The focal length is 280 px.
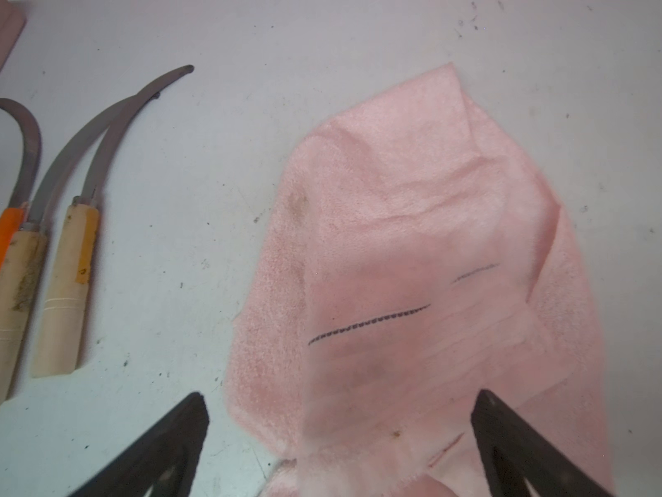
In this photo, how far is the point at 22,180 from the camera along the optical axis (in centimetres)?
29.0

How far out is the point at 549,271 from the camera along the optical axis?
0.18 metres

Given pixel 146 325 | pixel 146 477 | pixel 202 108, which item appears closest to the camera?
pixel 146 477

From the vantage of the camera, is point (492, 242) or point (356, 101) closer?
point (492, 242)

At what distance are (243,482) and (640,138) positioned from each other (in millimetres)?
363

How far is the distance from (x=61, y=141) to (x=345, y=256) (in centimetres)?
32.5

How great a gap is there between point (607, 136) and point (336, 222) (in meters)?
0.22

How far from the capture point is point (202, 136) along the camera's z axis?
0.27 m

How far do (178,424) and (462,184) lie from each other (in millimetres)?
208

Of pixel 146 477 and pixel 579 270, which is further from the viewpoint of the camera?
pixel 579 270

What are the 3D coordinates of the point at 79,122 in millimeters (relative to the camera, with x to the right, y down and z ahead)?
(-262, -123, 301)

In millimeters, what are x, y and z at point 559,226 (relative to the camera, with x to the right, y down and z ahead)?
(163, -14, 191)

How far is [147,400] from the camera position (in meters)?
0.21

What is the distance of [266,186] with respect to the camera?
242mm

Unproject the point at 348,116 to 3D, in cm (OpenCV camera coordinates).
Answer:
(1.6, -10.9, 24.5)

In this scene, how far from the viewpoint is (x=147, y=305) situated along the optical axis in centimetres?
23.1

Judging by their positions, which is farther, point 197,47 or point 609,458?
point 197,47

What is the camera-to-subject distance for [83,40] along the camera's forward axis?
0.34 m

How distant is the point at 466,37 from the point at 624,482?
12.64 inches

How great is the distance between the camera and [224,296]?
22.2 cm

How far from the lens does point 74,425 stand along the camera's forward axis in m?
0.21

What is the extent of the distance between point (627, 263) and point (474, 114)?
0.15 m

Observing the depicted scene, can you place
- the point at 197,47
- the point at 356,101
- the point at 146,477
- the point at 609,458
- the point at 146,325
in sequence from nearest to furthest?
the point at 146,477 → the point at 609,458 → the point at 146,325 → the point at 356,101 → the point at 197,47
